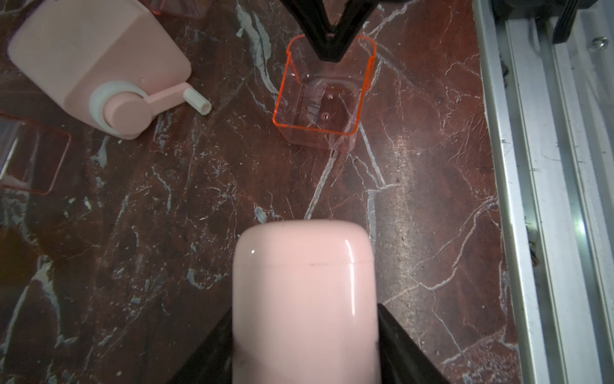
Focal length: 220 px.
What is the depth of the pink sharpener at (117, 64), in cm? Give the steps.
Actual span ~ 7.7 cm
Endpoints: (72, 115), (157, 22)
Span in pixels = sqrt((157 - 72)**2 + (115 - 22)**2) = 126 px
Distance = focal length * actual span / span in pixels = 220 * 7.7 / 126 = 13.4 cm
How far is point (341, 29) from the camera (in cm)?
12.2
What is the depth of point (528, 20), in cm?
17.2
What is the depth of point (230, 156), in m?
0.169
